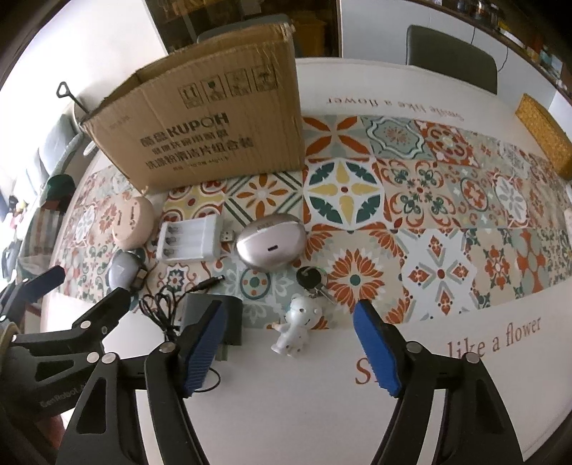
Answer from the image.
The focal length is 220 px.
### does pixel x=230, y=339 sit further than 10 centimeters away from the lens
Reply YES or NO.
YES

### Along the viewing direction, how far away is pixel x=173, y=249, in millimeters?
about 219 millimeters

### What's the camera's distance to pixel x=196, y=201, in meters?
about 0.252 meters

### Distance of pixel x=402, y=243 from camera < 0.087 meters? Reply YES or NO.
NO

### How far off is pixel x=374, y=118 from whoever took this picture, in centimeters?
about 27.7 centimeters

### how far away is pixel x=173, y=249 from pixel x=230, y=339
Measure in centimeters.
about 12.2 centimeters

